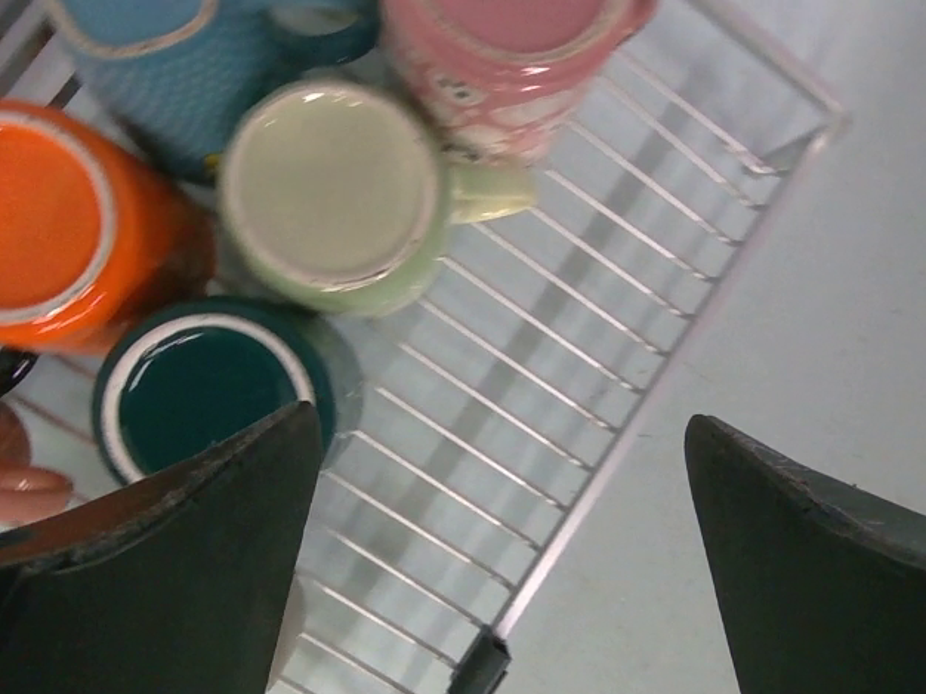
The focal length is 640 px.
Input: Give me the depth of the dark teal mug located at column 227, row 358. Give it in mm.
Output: Depth: 219 mm.
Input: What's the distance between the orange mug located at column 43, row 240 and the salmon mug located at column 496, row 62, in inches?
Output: I'd say 6.3 in.
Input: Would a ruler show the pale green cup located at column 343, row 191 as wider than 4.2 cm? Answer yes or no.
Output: Yes.
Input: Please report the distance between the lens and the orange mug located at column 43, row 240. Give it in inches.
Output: Approximately 8.3 in.
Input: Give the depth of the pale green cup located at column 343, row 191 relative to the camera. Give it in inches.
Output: Looks like 8.8 in.
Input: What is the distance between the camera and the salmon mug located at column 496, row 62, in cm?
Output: About 20.1 cm from the camera.
